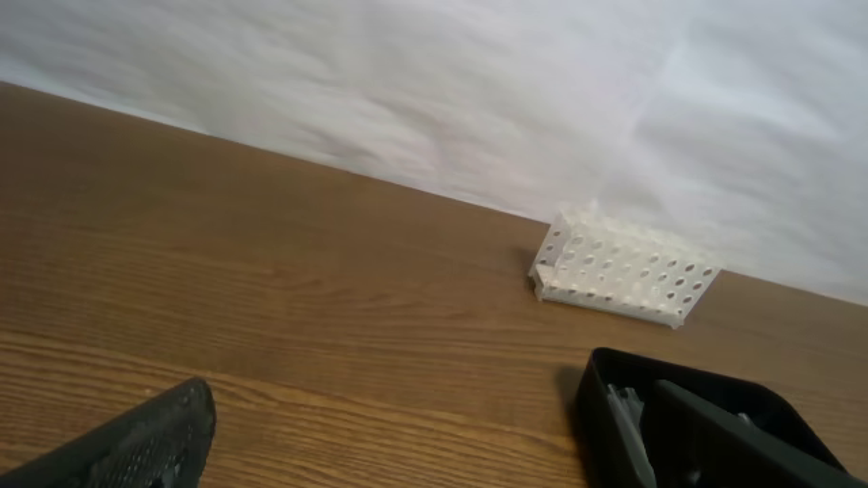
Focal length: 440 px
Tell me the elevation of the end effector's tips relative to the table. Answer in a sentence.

The tips are 175 mm up.

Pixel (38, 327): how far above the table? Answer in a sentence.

Its height is 0 mm.

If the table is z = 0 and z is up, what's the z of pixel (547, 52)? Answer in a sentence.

It's 223 mm up.

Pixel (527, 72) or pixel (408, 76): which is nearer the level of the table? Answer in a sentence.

Pixel (408, 76) is lower.

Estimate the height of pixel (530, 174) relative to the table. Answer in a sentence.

It's 66 mm up.

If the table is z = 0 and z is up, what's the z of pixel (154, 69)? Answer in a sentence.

Its height is 70 mm.

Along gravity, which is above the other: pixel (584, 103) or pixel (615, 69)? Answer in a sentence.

It's pixel (615, 69).

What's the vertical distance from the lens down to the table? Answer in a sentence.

It's 252 mm up.

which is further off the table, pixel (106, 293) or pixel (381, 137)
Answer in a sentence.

Pixel (381, 137) is higher.

